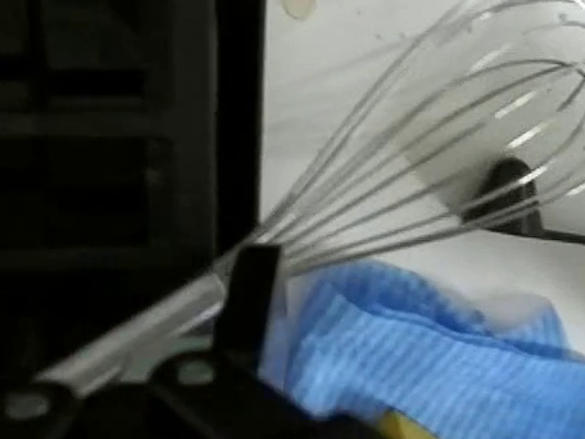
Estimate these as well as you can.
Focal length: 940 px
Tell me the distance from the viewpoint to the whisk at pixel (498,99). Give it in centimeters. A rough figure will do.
approx. 37 cm

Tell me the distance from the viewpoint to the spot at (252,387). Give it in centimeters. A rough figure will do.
approx. 12 cm

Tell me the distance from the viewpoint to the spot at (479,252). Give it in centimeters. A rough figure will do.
approx. 40 cm

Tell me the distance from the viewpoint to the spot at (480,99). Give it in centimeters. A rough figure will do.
approx. 37 cm

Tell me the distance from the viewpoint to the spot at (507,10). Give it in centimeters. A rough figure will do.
approx. 36 cm

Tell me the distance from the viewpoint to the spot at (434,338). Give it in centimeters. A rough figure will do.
approx. 38 cm

